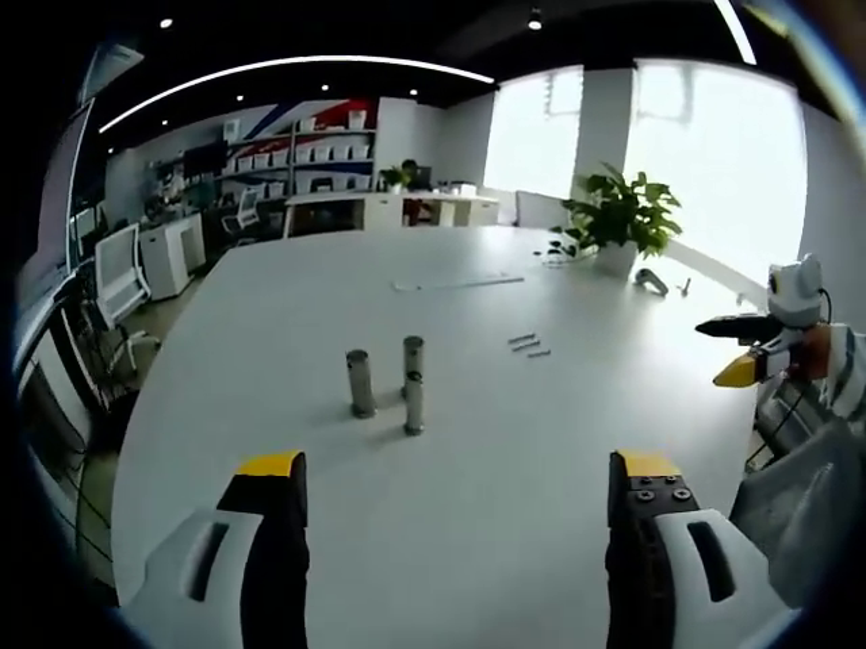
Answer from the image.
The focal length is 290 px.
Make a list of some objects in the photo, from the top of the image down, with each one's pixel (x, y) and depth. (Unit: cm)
- white storage bin: [356, 119], 360.2 cm
- white storage bin: [321, 152], 362.3 cm
- white storage bin: [359, 152], 391.1 cm
- white storage bin: [340, 152], 376.9 cm
- white storage bin: [302, 154], 352.4 cm
- green potted plant: [395, 177], 277.2 cm
- white office chair: [535, 210], 160.7 cm
- white desk: [372, 210], 251.8 cm
- green potted plant: [619, 217], 69.8 cm
- metal cylinder: [413, 345], 25.2 cm
- metal cylinder: [357, 363], 22.3 cm
- metal cylinder: [414, 390], 22.6 cm
- white desk: [458, 402], 28.4 cm

